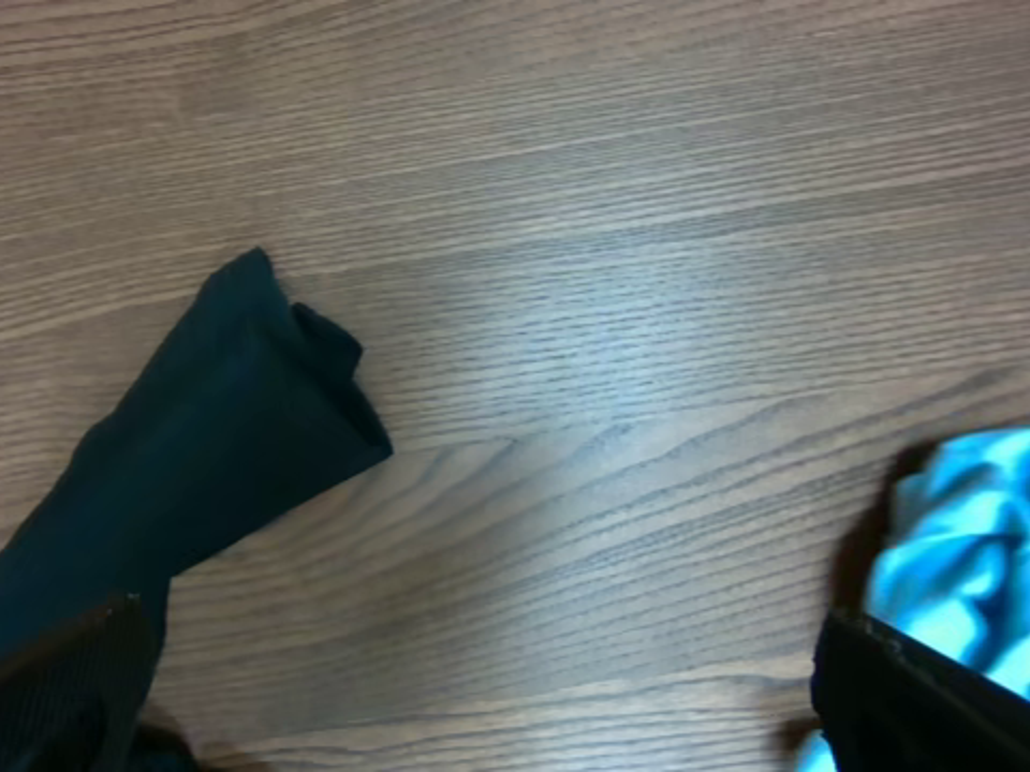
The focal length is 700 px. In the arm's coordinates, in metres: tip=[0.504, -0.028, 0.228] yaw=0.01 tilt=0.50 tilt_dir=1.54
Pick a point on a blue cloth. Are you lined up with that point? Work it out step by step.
Blue cloth: at (1022, 575)
Spot straight below the gripper: (472, 482)
Error right in the image ≈ 0.229 m
Error up in the image ≈ -0.032 m
Image right, in the arm's axes = (cos(yaw), sin(yaw)) = (cos(0.01), sin(0.01)) = (1.000, 0.010)
Image up, in the arm's axes = (-sin(yaw), cos(yaw)) = (-0.010, 1.000)
Move = error right · image right + error up · image up = 0.229 · (1.000, 0.010) + (-0.032) · (-0.010, 1.000) = (0.229, -0.030) m
Target = tip + move = (0.504, -0.028) + (0.229, -0.030) = (0.733, -0.058) m
Length of the move = √(0.229² + (-0.030)²) = 0.231 m
Lined up (within 0.02 m)? 0.231 ≥ 0.02, so no
